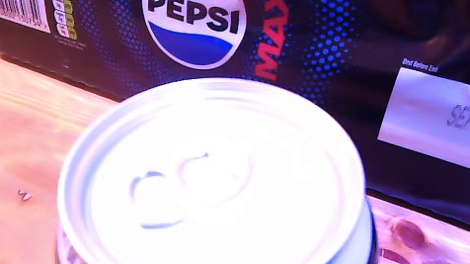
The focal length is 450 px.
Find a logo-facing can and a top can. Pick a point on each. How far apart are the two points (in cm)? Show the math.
Logo-facing can: at (216, 239), depth ≈ 7.2 cm
Top can: at (213, 191), depth ≈ 8.0 cm
Difference across the image ≈ 0.7 cm
Depth difference = 8.0 − 7.2 = 0.8 cm
Distance = √(difference across the image² + depth difference²) = √(0.7² + 0.8²) = 1.1 cm
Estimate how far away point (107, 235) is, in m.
0.075
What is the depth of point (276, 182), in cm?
8.0
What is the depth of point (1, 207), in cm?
22.7
